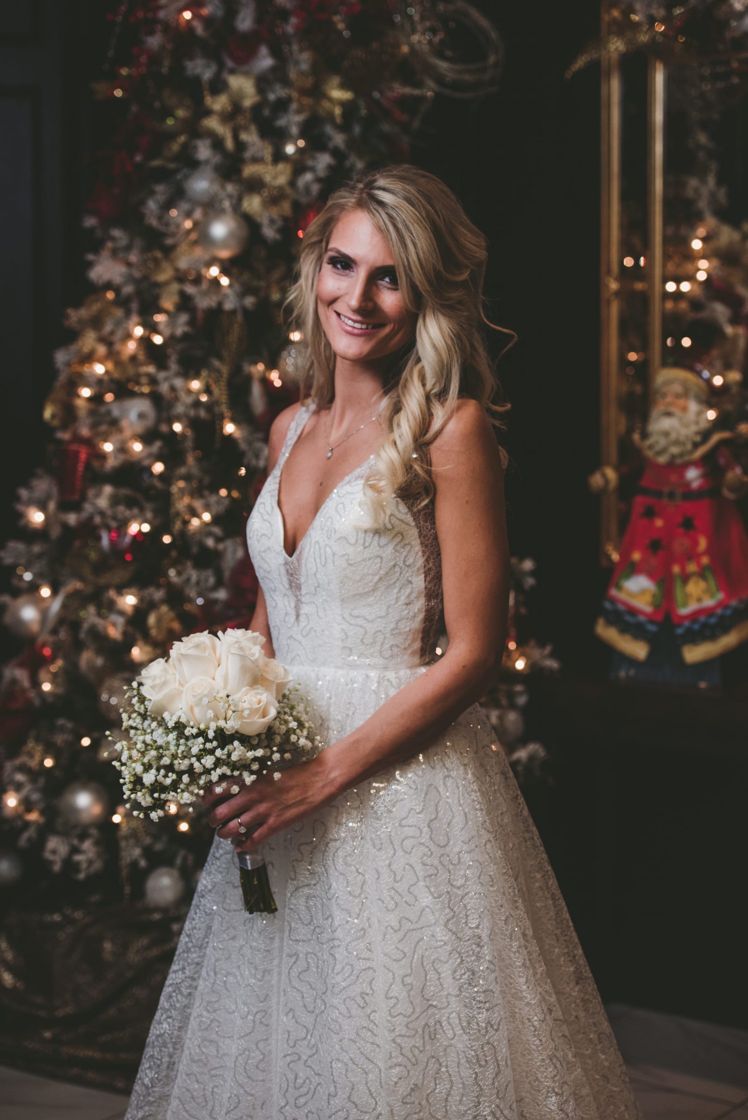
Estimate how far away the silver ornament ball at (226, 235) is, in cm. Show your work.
Opposite edges: (198, 235), (248, 235)
True size ≈ 13.0 cm
Apparent size = 248 - 198 = 50 px
Focal length ≈ 1220 px
Depth = focal length × true size / apparent size = 1220 × 13.0 / 50 = 317.2 cm
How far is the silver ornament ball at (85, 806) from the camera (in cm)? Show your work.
Opposite edges: (57, 803), (107, 803)
True size ≈ 13.8 cm
Apparent size = 107 - 57 = 50 px
Depth = focal length × true size / apparent size = 1220 × 13.8 / 50 = 336.7 cm
